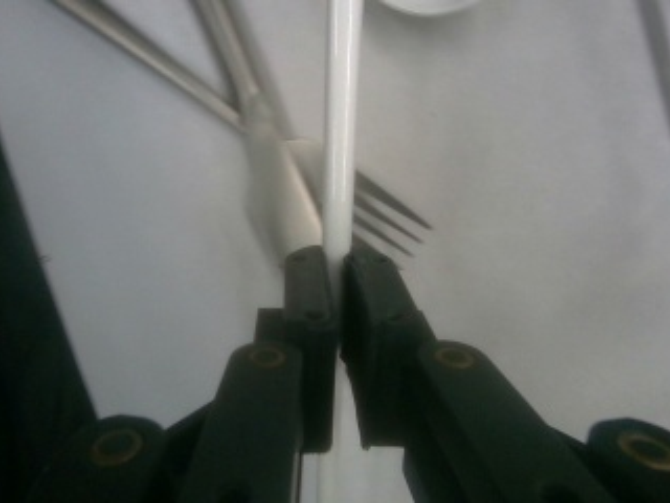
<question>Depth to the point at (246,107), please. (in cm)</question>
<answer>15.8 centimetres</answer>
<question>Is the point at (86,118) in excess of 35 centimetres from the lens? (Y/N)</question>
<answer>N</answer>
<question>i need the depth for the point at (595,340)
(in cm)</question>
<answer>18.1 centimetres</answer>
